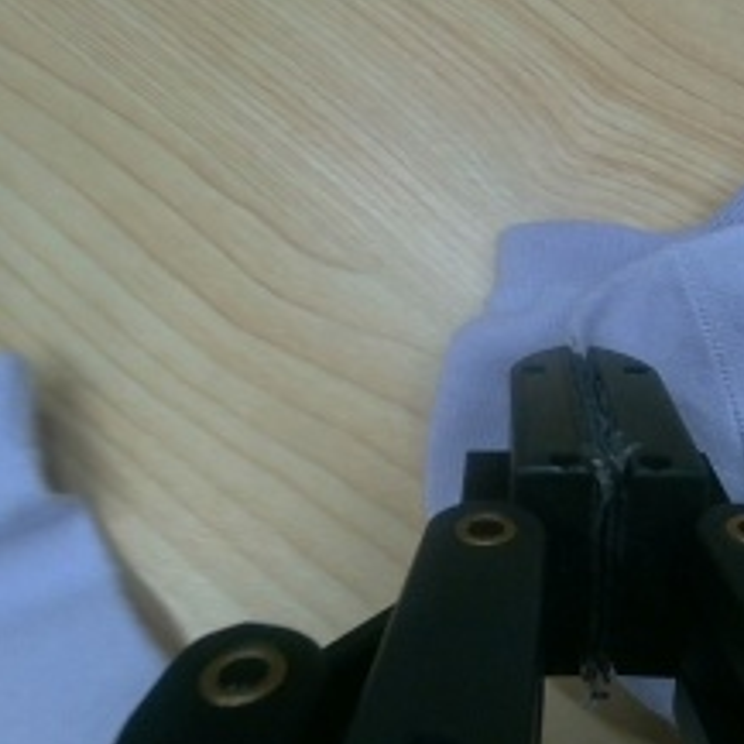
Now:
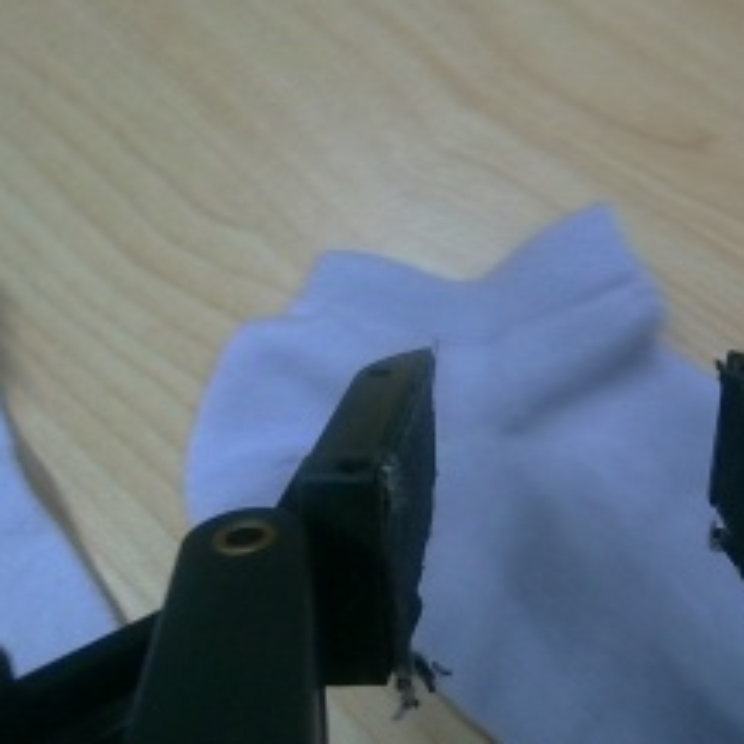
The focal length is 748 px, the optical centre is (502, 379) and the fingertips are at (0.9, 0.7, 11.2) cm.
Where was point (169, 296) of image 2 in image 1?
[280, 364]
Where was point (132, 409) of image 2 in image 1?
[252, 515]
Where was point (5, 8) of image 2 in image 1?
[39, 15]
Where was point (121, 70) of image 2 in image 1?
[186, 80]
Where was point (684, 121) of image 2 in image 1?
out of view
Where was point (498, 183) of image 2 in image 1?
[663, 191]
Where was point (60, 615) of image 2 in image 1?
out of view
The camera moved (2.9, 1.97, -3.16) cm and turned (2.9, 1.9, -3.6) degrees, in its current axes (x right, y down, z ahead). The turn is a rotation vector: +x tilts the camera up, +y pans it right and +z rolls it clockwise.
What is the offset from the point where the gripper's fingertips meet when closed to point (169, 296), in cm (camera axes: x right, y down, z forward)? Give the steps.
In image 1: (280, 364)
Lens distortion: small
With the camera's turn undone = (280, 364) rotated by (-2.9, -1.9, 3.6) degrees = (253, 387)
Shift in y = 387 - 296 = 91 px
Pixels from centre = 387 - 379 = 8 px
Depth = (focal length * move down - pixels from centre * move ahead) / shift = (748 * 1.97 - 8 * (-3.16)) / 91 = (1473.56 - (-25.28)) / 91 = 1498.84 / 91 = 16.5 cm
Right of the camera = (x - centre x) * depth / focal length = (169 - 502) * 16.5 / 748 = -7.3 cm
Down from the camera = (y - centre y) * depth / focal length = (296 - 379) * 16.5 / 748 = -1.8 cm
From the fingertips = (right, down, depth) - fingertips = (-7.3, -1.8, 16.5) - (0.9, 0.7, 11.2) = (-8.2, -2.5, 5.3) cm
Is that point where the fingertips would close? no
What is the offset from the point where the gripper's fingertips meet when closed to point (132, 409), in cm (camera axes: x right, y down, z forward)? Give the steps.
In image 1: (252, 515)
Lens distortion: small
With the camera's turn undone = (252, 515) rotated by (-2.9, -1.9, 3.6) degrees = (212, 539)
Shift in y = 539 - 409 = 130 px
Pixels from centre = 539 - 379 = 160 px
Depth = (focal length * move down - pixels from centre * move ahead) / shift = (748 * 1.97 - 160 * (-3.16)) / 130 = (1473.56 - (-505.6)) / 130 = 1979.16 / 130 = 15.2 cm
Right of the camera = (x - centre x) * depth / focal length = (132 - 502) * 15.2 / 748 = -7.5 cm
Down from the camera = (y - centre y) * depth / focal length = (409 - 379) * 15.2 / 748 = 0.6 cm
From the fingertips = (right, down, depth) - fingertips = (-7.5, 0.6, 15.2) - (0.9, 0.7, 11.2) = (-8.4, -0.1, 4.0) cm
Is that point where the fingertips would close? no
